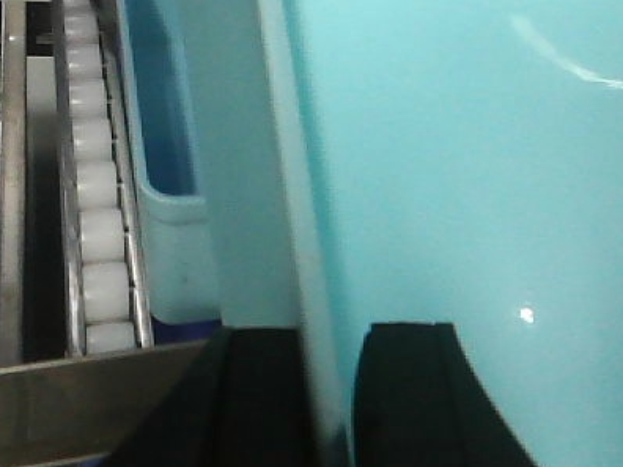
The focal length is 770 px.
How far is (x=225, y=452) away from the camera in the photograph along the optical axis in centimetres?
9.0

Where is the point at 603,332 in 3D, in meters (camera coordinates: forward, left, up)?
(0.232, -0.085, -0.029)

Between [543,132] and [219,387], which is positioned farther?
[543,132]

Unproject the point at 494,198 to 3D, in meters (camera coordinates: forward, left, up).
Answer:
(0.234, -0.055, 0.010)

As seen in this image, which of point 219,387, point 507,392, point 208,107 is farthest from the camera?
point 507,392

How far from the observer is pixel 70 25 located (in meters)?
0.56

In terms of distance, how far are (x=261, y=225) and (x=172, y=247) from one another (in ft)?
0.89

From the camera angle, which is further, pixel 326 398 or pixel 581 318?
pixel 581 318

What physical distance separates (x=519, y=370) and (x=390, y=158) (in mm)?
70

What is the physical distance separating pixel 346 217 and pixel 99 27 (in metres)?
0.40

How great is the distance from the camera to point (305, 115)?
23.1cm

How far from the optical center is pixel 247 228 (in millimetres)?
151

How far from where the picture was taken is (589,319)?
0.23 meters

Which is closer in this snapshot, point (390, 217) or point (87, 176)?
point (390, 217)

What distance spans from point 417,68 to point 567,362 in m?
0.10

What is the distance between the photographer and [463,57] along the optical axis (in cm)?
24.4

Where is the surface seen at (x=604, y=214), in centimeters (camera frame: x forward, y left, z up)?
(24.1, -9.0, 0.6)

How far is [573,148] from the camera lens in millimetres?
244

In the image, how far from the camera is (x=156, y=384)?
40.0 cm

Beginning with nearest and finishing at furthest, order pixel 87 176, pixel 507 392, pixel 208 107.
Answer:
pixel 208 107
pixel 507 392
pixel 87 176

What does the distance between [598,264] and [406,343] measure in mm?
152

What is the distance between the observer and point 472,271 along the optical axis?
0.745ft

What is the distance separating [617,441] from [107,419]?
0.844 feet
